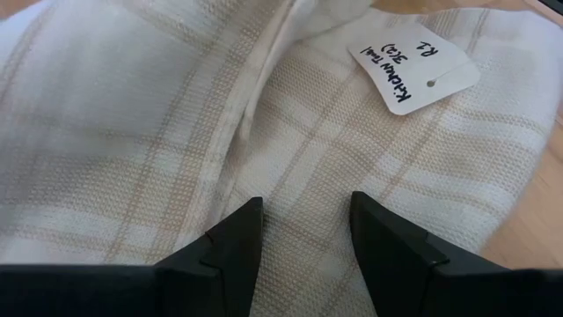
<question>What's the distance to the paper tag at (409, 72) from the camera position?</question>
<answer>Estimated at 117 mm.</answer>
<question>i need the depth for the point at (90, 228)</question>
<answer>106 mm or so.</answer>
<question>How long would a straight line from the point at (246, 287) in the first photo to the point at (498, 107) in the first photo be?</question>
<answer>About 110 mm.</answer>
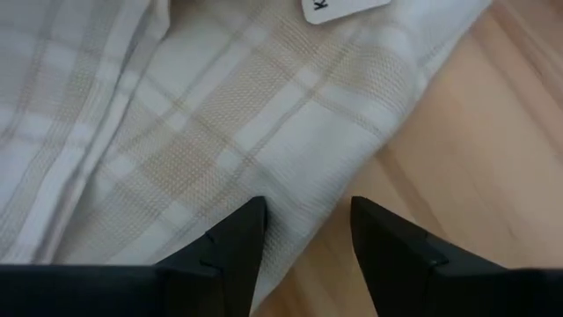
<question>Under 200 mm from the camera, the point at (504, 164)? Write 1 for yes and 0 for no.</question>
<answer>1</answer>
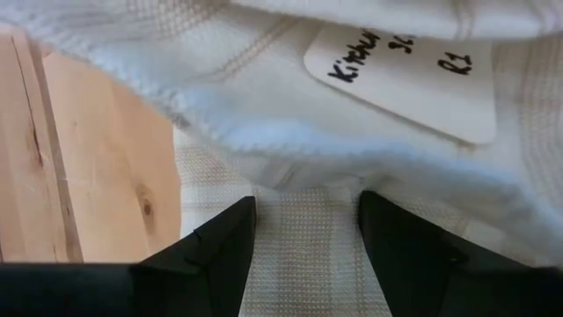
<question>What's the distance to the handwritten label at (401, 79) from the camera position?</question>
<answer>The handwritten label at (401, 79) sits about 110 mm away.</answer>
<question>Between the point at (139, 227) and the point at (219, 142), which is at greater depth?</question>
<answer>My answer is the point at (139, 227).</answer>
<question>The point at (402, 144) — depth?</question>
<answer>It's about 104 mm away.</answer>
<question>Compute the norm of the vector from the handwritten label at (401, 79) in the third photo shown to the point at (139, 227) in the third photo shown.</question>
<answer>approx 138 mm</answer>
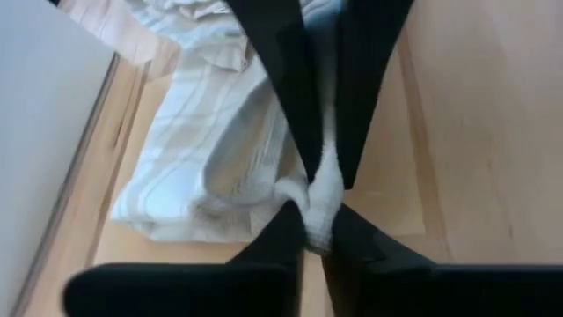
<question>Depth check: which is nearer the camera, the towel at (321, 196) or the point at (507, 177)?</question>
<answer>The nearer one is the towel at (321, 196).</answer>
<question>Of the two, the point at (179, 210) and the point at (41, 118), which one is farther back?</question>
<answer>It's the point at (41, 118).</answer>
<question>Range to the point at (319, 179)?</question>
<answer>98 mm.</answer>
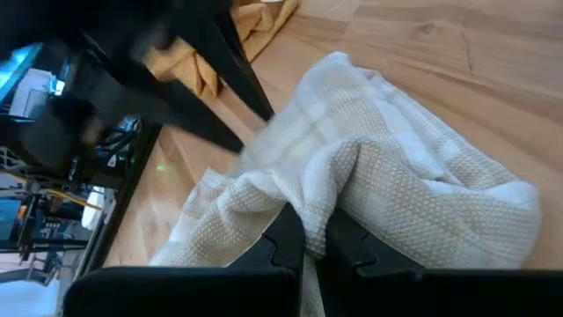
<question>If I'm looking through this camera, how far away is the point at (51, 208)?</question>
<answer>Roughly 3220 mm.</answer>
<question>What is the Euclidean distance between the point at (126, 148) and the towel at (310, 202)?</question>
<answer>Estimated: 489 mm.</answer>
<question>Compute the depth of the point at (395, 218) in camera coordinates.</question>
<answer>About 96 mm from the camera.</answer>
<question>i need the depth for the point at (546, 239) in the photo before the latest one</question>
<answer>103 mm from the camera.</answer>
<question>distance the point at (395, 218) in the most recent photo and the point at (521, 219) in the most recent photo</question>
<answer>Approximately 40 mm.</answer>
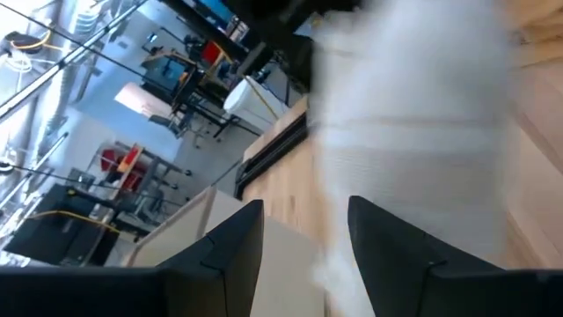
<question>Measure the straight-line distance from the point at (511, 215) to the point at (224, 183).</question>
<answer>Somewhere around 3221 mm.</answer>
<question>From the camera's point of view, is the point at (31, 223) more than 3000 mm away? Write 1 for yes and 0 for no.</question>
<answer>0</answer>
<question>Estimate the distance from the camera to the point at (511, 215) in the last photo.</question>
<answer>Approximately 272 mm.</answer>
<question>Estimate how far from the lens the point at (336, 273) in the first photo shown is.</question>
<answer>Depth: 99 mm.</answer>
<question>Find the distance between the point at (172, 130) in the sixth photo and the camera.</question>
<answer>Roughly 4765 mm from the viewpoint.</answer>
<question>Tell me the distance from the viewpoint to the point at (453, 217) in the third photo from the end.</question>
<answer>Roughly 119 mm from the viewpoint.</answer>
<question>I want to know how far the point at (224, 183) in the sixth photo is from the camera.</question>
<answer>I'd say 3354 mm.</answer>
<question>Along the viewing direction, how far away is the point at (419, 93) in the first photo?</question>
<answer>Roughly 112 mm.</answer>
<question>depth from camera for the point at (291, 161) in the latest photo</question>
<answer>Around 673 mm.</answer>
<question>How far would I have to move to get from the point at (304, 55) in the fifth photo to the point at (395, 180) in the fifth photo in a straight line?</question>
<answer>Approximately 156 mm.</answer>
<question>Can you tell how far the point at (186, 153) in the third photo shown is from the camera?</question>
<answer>It's 122 mm away.</answer>
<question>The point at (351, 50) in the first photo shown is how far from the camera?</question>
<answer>The depth is 132 mm.</answer>
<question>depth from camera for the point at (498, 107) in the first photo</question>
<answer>106 mm or so.</answer>
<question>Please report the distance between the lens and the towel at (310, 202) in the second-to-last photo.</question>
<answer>I'd estimate 92 mm.</answer>
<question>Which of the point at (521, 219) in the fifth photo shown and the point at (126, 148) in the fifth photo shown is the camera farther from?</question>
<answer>It's the point at (126, 148) in the fifth photo shown.</answer>
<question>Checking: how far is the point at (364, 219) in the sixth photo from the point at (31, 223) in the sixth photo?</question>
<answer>Best guess: 2887 mm.</answer>
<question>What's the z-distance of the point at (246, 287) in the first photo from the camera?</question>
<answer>Maybe 78 mm.</answer>
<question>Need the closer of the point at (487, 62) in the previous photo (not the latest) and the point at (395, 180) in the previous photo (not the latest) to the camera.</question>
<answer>The nearer one is the point at (395, 180) in the previous photo (not the latest).</answer>
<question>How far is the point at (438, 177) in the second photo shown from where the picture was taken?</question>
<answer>Looks like 112 mm.</answer>
